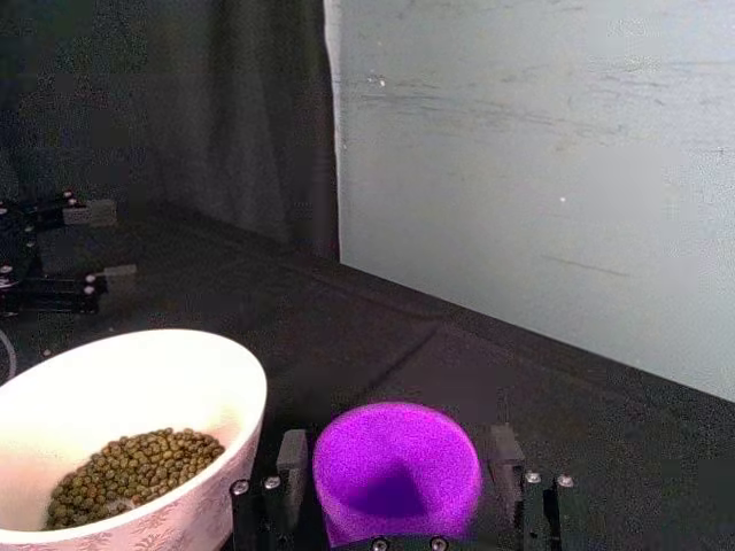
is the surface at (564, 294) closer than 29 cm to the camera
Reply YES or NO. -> NO
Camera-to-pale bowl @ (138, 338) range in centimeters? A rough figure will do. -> ~26 cm
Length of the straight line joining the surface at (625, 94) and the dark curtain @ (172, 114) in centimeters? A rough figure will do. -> ~67 cm
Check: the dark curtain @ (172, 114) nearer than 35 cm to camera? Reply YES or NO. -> NO
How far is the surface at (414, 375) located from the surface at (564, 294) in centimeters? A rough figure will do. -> ~43 cm
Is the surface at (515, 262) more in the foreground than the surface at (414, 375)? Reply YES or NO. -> NO
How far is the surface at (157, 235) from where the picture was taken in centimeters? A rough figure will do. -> ~63 cm
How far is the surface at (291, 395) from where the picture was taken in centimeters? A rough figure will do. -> ~34 cm
